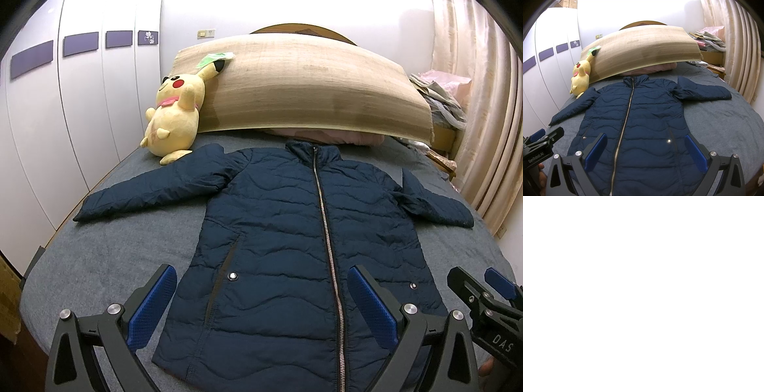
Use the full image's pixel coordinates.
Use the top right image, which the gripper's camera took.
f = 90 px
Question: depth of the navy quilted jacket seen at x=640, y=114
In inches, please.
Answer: Approx. 14 inches.

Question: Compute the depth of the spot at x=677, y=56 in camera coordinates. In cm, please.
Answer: Approx. 60 centimeters.

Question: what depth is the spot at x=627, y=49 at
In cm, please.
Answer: Approx. 60 centimeters.

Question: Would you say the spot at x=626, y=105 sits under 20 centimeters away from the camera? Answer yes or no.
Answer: No.

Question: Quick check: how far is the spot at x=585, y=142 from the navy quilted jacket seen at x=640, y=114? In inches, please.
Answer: Approx. 9 inches.

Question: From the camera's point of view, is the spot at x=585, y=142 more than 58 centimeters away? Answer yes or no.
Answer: No.

